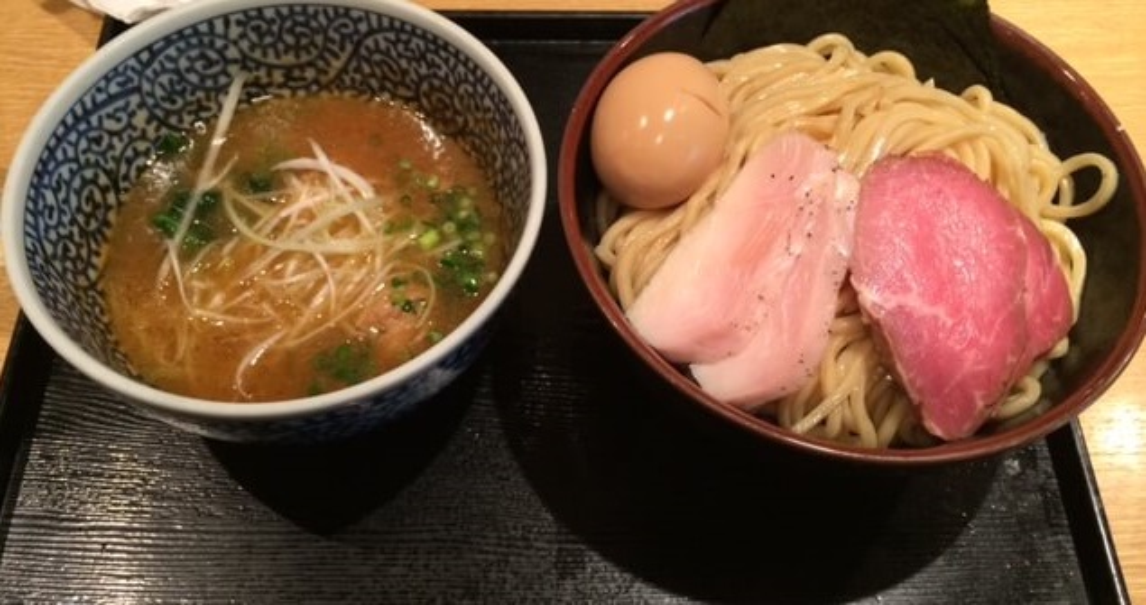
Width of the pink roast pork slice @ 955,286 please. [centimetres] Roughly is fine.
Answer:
6 cm wide.
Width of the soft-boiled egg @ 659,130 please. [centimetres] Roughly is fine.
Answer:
5 cm wide.
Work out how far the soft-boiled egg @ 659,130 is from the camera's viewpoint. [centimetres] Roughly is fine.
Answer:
Roughly 45 cm.
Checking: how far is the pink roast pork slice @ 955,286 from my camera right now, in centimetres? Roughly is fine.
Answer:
43 cm.
